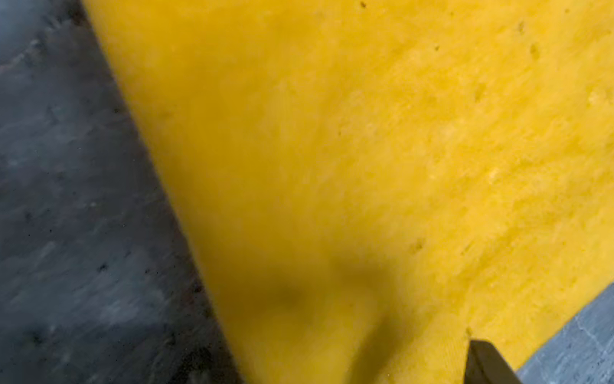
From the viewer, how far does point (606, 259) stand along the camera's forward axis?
0.474 feet

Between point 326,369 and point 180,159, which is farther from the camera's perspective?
point 326,369

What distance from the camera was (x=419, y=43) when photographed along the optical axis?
0.093 meters

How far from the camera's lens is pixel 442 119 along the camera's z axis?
101 millimetres

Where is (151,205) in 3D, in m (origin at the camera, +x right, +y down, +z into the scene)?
(-0.026, 0.001, 0.091)

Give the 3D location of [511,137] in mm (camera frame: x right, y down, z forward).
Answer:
(46, -12, 112)

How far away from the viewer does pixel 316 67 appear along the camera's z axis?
0.085 metres

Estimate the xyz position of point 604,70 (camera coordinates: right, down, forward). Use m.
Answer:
(0.074, -0.028, 0.120)

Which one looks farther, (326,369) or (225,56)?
(326,369)

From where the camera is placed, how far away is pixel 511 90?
0.353 feet

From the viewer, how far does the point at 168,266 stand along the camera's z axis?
9.5 centimetres

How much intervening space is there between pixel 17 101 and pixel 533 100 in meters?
0.100

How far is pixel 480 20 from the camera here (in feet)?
0.323

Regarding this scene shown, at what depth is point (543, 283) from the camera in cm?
13.0

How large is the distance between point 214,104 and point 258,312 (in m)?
0.034

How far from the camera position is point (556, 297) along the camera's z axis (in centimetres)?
13.6

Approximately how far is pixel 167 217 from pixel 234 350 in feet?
0.079

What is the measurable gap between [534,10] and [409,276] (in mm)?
59

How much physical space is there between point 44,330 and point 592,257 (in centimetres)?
12.9

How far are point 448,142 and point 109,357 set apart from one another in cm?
7.1
